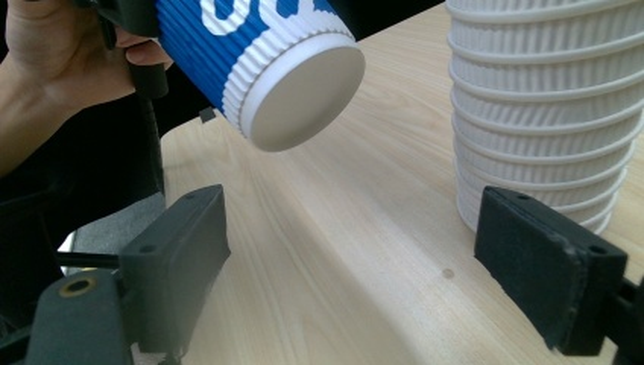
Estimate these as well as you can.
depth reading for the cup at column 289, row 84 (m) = 0.114
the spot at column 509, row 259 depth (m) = 0.084
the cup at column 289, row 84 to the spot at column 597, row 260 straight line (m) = 0.095
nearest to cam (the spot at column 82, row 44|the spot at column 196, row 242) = spot at column 196, row 242
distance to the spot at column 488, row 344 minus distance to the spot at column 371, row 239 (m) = -0.066
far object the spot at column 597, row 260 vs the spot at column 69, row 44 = spot at column 69, row 44
